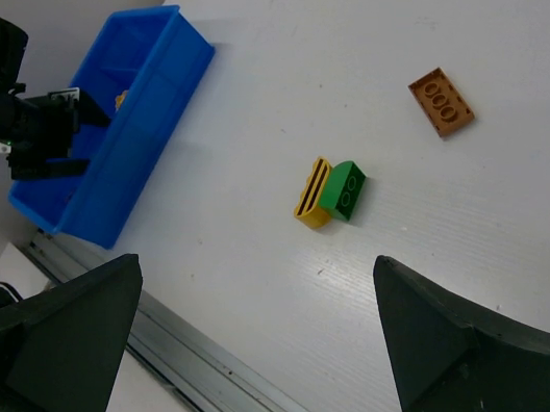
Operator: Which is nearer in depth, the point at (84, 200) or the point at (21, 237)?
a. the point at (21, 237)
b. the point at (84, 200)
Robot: b
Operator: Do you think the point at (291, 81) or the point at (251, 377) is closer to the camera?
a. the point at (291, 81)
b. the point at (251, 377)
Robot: b
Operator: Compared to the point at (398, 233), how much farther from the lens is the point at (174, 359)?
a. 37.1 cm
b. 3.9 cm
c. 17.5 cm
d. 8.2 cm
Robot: d
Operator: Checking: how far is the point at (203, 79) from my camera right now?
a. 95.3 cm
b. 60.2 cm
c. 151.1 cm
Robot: b
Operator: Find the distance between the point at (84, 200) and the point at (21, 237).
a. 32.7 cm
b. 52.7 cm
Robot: a
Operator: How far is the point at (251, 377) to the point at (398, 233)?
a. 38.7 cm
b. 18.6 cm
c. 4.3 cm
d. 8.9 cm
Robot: b
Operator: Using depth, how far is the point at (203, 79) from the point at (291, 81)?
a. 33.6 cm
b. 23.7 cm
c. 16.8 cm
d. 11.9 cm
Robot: c
